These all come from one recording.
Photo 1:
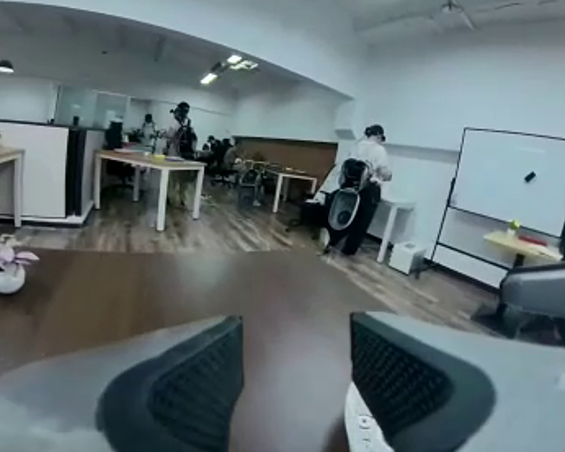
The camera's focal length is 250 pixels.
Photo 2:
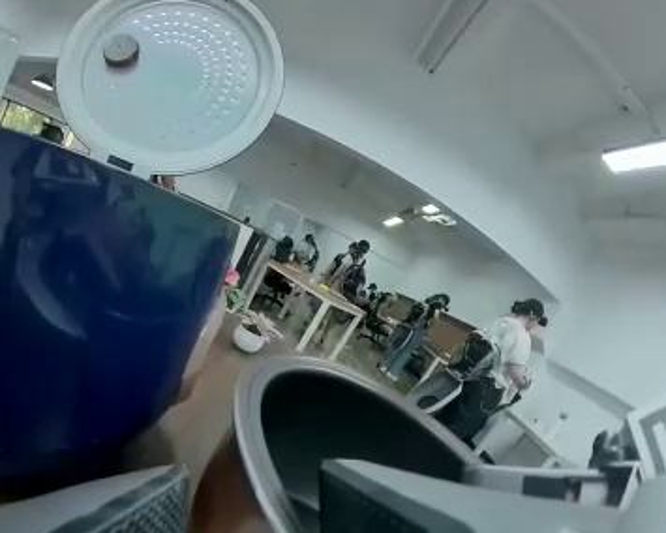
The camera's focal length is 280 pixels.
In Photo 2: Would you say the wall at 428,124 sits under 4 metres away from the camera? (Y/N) Y
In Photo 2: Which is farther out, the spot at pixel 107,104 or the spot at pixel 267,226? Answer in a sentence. The spot at pixel 267,226 is the more distant one.
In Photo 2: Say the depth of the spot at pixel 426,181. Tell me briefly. Looks like 2.91 metres.
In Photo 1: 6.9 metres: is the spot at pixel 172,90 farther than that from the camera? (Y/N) N
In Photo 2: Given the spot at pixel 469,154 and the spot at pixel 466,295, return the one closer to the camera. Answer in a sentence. That's the spot at pixel 469,154.
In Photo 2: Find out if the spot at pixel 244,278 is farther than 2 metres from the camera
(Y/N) Y
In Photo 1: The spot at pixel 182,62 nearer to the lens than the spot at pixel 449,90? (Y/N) N
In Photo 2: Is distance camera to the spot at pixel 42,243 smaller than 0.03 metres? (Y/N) N
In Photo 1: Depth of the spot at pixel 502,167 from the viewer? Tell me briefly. Roughly 1.83 metres from the viewpoint.
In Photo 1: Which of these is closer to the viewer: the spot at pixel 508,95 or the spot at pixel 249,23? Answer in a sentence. It's the spot at pixel 508,95.
